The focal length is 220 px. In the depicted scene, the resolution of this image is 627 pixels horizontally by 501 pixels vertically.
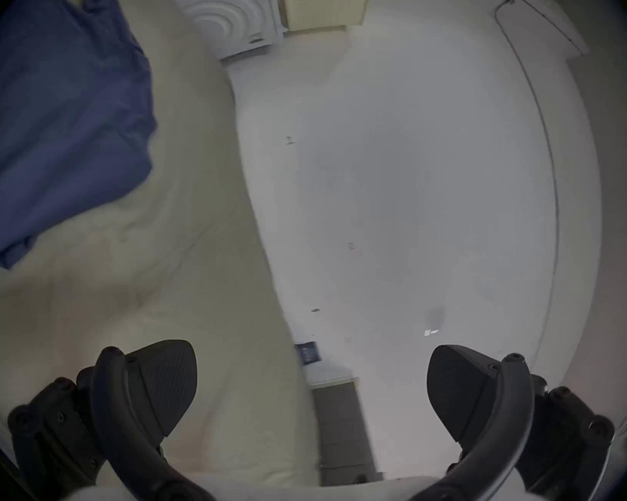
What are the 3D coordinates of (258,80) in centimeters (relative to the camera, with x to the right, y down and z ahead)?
(-32.1, -97.9, 97.5)

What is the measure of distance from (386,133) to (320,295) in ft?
3.32

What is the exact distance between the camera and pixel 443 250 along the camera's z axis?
47.51 inches

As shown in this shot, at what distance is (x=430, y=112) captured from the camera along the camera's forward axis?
3.401 ft

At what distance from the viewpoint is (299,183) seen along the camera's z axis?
3.632 ft

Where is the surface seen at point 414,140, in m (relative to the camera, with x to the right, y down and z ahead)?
(0.594, -0.640, 1.075)

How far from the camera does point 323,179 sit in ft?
3.64

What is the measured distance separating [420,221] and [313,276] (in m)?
0.70

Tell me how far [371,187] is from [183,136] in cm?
96.2

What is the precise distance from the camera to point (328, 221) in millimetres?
1152

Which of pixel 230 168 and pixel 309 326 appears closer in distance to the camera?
pixel 230 168

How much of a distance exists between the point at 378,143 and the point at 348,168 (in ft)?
0.77

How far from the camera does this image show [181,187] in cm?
37.3

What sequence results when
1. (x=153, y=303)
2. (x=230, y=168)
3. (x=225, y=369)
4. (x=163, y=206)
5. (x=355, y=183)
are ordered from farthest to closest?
(x=355, y=183)
(x=230, y=168)
(x=225, y=369)
(x=163, y=206)
(x=153, y=303)

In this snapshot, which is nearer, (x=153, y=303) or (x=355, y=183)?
(x=153, y=303)

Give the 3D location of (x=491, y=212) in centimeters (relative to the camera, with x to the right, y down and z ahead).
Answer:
(124.8, -25.7, 117.0)

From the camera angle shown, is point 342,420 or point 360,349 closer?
point 342,420

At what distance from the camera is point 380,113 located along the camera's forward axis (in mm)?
1040

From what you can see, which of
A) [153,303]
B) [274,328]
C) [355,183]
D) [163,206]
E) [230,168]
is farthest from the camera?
[355,183]

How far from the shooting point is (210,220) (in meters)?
0.50

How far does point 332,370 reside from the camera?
134.8 centimetres

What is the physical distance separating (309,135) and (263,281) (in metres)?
0.79

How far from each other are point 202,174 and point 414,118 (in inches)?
47.39
